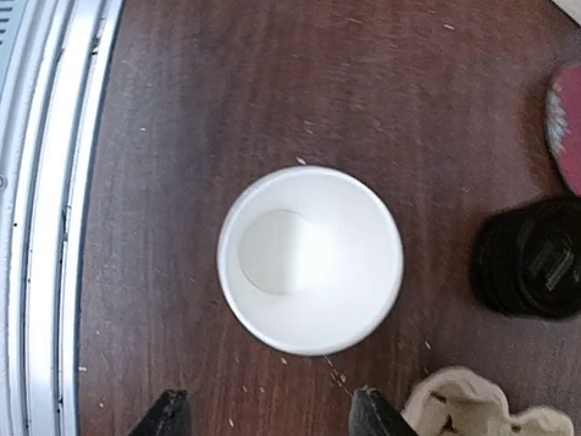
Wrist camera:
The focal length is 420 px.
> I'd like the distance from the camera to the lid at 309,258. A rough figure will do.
0.30 m
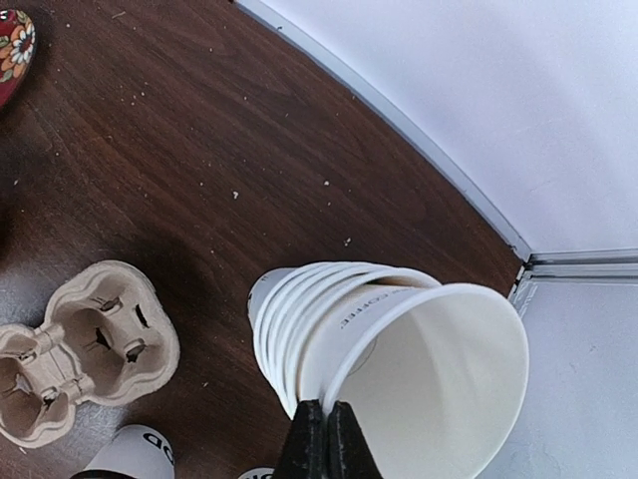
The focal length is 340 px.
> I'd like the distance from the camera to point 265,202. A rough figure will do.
0.30 m
